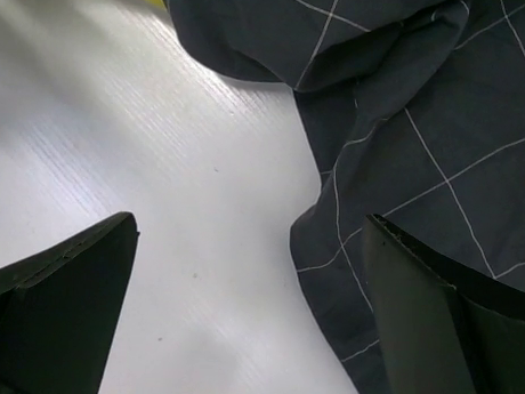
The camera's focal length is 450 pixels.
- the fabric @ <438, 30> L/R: Right.
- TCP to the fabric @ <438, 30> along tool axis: 0.187 meters.
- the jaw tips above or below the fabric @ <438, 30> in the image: Below.
